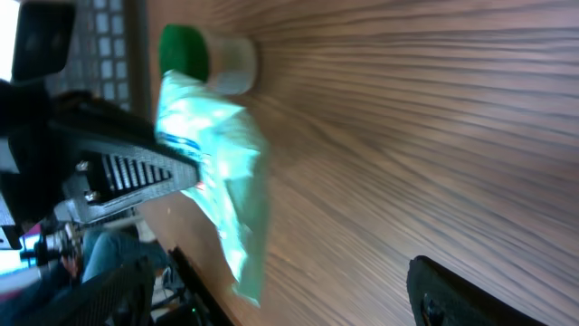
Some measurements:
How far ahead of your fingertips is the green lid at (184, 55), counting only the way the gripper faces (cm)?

Around 20.3 centimeters

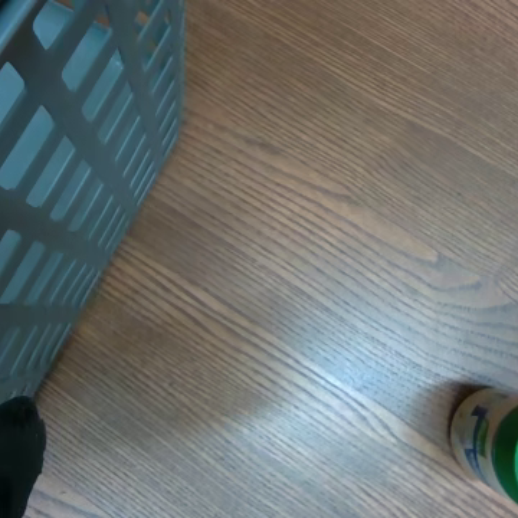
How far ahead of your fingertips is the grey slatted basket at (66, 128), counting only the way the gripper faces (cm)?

Around 8.3 centimeters

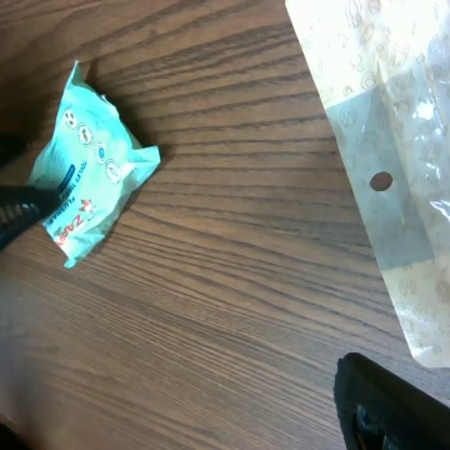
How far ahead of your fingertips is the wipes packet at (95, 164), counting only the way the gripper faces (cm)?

Around 16.3 centimeters

